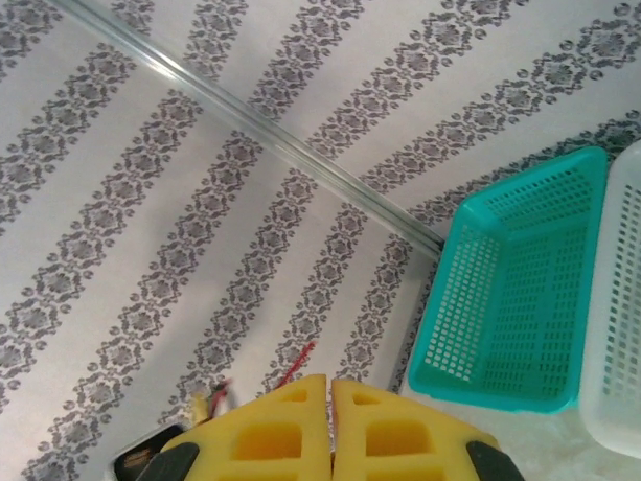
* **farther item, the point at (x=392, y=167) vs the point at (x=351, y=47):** the point at (x=392, y=167)
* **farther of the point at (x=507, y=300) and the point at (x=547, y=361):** the point at (x=507, y=300)
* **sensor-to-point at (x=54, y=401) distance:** 0.604 metres
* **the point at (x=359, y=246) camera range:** 0.889 metres
